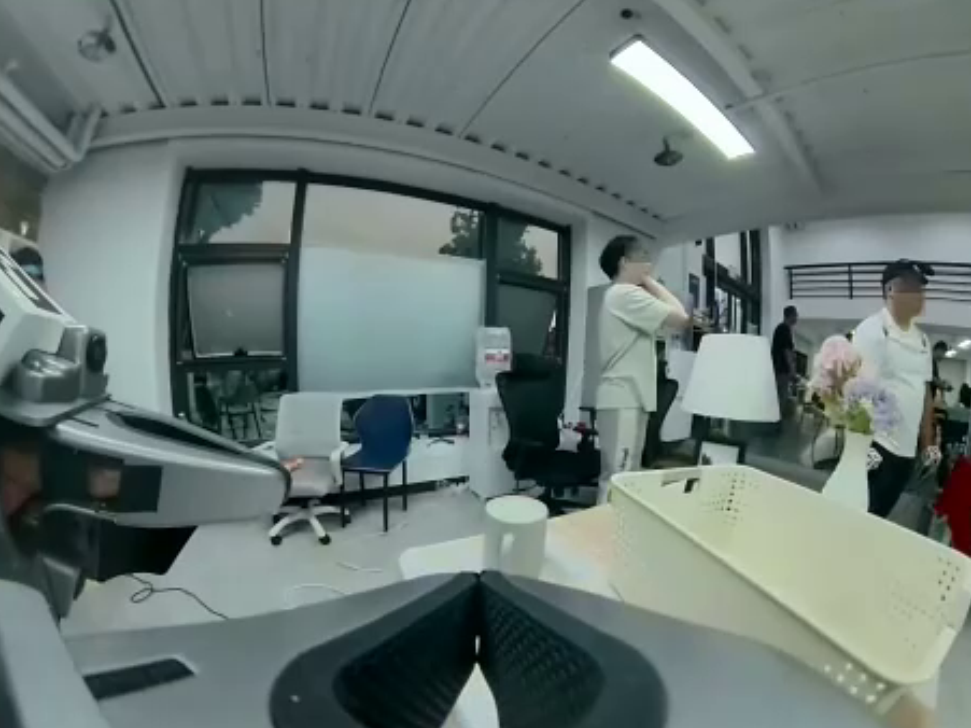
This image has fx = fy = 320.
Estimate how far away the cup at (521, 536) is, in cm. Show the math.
Actual size ≈ 7.5 cm
Endpoints: (486, 535), (546, 538)
Apparent size = √((546 − 486)² + (538 − 535)²) = 60 px
Distance = focal length × actual size / apparent size = 320 × 7.5 / 60 = 40.0 cm
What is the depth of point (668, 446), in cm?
327.7
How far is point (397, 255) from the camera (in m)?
2.54
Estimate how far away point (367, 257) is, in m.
2.42
